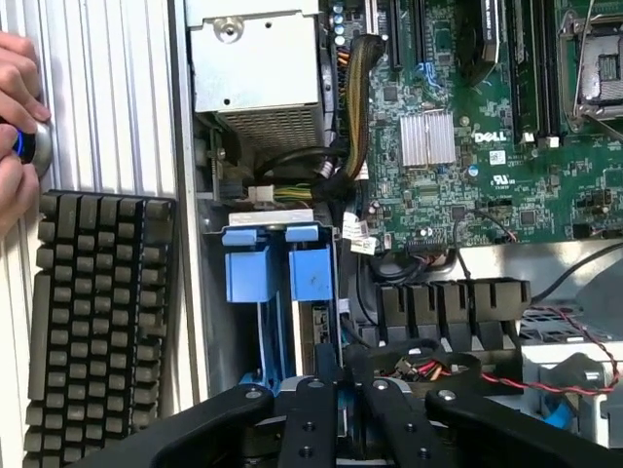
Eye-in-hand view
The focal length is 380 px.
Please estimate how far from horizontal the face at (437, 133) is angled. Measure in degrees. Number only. 7
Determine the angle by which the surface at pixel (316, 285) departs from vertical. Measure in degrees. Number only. 88
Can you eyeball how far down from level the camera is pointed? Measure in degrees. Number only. 85
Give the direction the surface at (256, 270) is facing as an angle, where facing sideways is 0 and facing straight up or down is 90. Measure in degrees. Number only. 87
